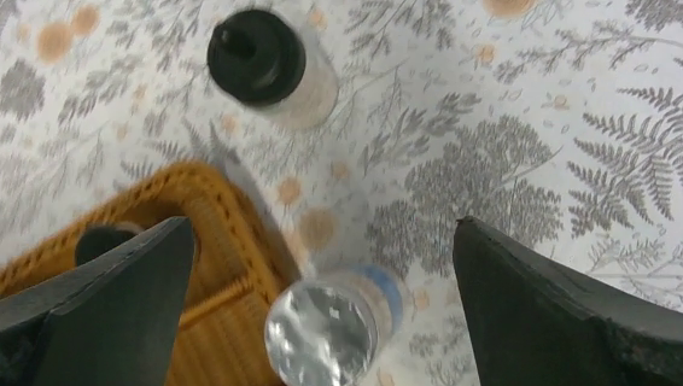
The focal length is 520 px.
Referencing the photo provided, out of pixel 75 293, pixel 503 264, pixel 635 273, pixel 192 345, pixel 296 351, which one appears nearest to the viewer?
pixel 75 293

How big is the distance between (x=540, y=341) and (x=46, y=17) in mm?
565

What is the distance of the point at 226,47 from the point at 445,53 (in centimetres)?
17.7

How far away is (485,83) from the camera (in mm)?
401

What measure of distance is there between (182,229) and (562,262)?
1.041 feet

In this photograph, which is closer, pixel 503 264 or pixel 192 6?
pixel 503 264

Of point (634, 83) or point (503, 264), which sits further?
point (634, 83)

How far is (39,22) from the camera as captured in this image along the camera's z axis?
505 mm

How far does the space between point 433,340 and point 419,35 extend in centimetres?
23.8

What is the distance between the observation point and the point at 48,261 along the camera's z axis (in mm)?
416

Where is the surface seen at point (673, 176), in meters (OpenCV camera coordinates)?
(0.231, -0.012, 0.368)

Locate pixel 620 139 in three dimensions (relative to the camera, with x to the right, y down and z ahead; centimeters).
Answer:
(20.0, -3.9, 37.7)

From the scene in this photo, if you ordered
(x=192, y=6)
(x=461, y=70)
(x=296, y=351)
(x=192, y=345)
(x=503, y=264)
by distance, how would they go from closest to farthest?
(x=503, y=264) → (x=296, y=351) → (x=461, y=70) → (x=192, y=345) → (x=192, y=6)

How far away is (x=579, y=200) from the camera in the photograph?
0.382m

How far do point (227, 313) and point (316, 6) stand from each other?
26.7 cm

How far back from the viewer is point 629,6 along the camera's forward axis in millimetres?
380

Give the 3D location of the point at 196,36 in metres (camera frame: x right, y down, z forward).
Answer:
(-0.132, -0.142, 0.462)

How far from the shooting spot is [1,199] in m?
0.502

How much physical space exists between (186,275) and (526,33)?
0.344 m

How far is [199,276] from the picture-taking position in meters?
0.436

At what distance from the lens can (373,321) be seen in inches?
10.37

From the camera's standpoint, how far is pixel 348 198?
0.421 meters

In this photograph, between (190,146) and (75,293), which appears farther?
(190,146)
